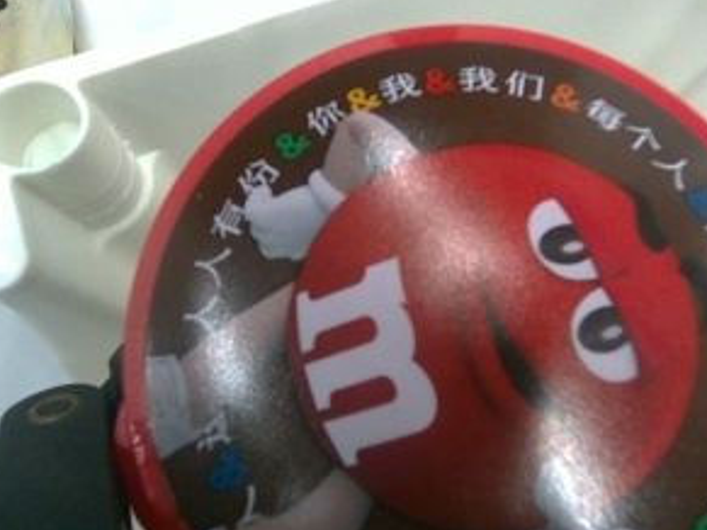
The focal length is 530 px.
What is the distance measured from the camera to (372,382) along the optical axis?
2.46 inches

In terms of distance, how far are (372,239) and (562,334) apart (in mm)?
26

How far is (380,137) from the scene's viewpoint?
70 mm

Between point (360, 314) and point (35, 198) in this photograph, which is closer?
point (360, 314)

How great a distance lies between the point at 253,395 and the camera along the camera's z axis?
2.45 inches

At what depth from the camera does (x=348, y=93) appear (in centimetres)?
7.1

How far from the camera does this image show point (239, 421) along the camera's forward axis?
61mm

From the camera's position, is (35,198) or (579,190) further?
(35,198)

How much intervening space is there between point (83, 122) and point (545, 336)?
0.253 feet

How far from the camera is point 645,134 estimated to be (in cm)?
6.8

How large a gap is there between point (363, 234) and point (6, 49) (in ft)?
0.354

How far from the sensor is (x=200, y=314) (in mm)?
65

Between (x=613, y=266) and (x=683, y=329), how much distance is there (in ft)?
0.036

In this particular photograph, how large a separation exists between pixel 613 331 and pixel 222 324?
47 mm

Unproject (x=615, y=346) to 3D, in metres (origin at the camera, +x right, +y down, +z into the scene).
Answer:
(0.031, 0.010, 0.062)

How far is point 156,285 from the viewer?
0.067m

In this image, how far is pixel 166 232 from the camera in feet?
0.225

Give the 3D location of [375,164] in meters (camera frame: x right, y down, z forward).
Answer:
(0.003, -0.013, 0.070)

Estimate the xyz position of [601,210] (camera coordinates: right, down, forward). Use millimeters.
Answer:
(32, -7, 66)

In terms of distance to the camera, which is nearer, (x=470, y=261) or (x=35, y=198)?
(x=470, y=261)

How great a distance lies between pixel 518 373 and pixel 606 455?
13 millimetres
